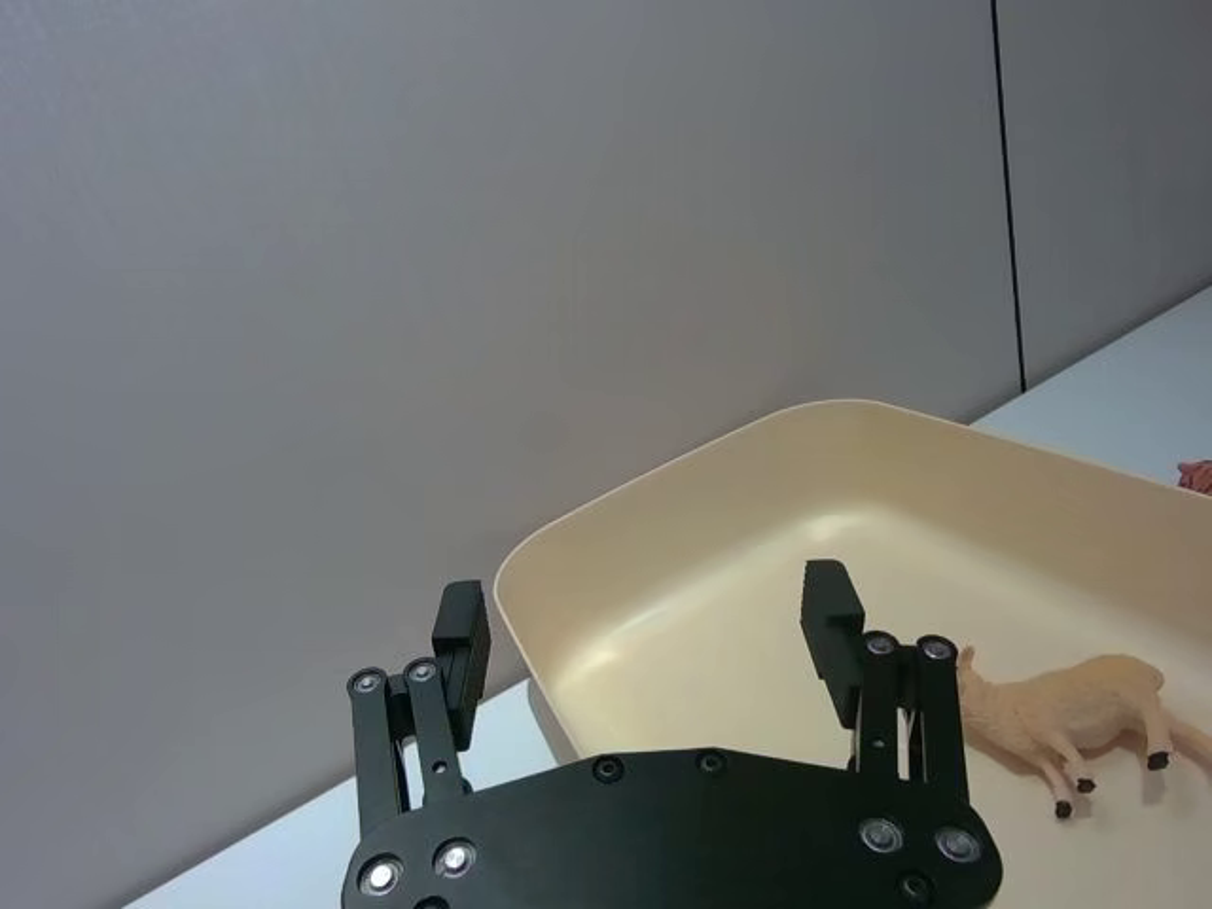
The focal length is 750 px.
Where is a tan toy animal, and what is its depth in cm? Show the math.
Position in the image: (1070, 711)
Endpoints: (1080, 793), (1088, 659)
Apparent span = sqrt((1088 - 1080)**2 + (793 - 659)**2) = 134 px
Physical span ~ 5.0 cm
Distance from the camera = focal length * physical span / apparent span = 750 * 5.0 / 134 = 28.0 cm
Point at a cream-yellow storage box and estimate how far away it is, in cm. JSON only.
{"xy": [625, 550], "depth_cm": 42.3}
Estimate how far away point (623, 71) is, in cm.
36.3
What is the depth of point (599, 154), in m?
0.369
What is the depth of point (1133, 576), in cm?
31.3
